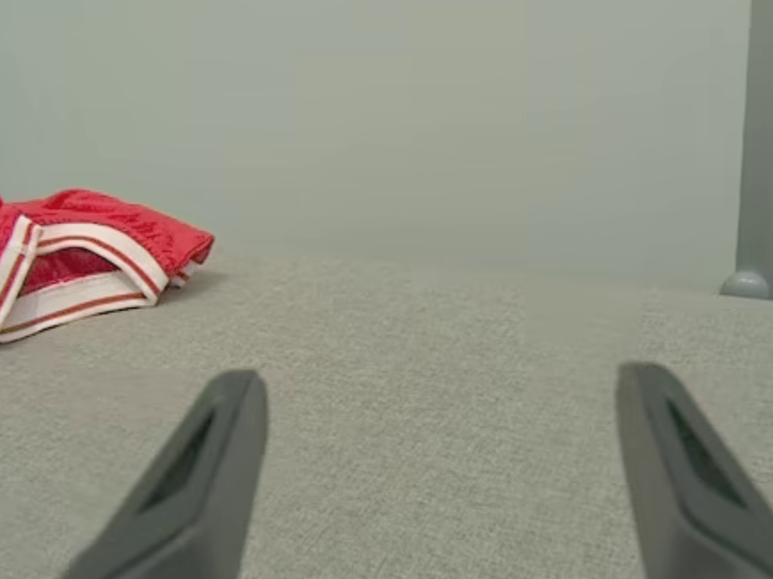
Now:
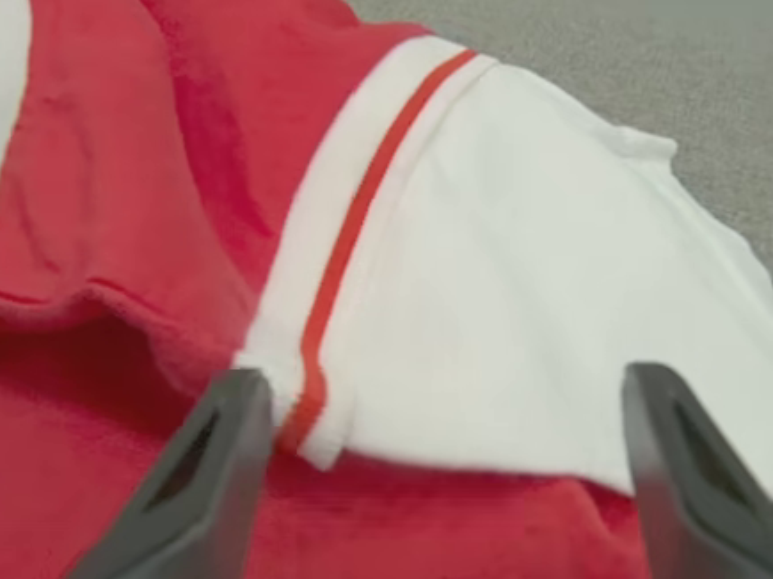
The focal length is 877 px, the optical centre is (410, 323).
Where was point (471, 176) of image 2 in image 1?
out of view
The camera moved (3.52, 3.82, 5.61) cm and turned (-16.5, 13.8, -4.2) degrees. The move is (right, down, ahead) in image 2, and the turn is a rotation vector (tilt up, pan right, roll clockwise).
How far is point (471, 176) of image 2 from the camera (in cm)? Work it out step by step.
Same point in image 1: out of view, so can't triangulate
Depth by eye ≈ 17.9 cm
